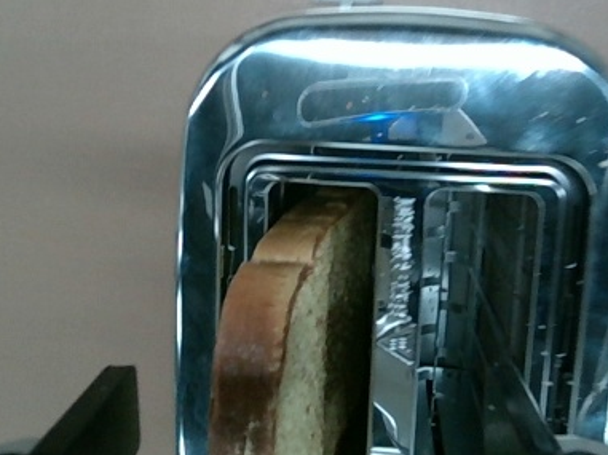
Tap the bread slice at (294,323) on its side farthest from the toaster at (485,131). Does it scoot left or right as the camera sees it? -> Right
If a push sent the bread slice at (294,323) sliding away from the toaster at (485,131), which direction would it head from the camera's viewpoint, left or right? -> Left
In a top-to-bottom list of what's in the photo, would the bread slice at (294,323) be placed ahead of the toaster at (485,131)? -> No
